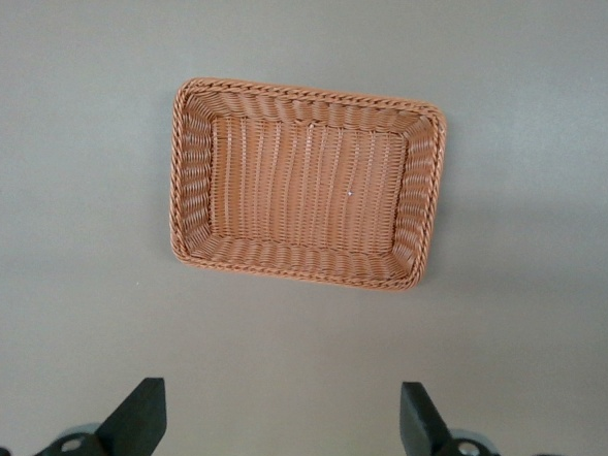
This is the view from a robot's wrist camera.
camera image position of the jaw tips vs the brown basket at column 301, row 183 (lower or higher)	lower
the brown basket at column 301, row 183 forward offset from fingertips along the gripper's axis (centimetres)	42
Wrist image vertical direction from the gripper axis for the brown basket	up
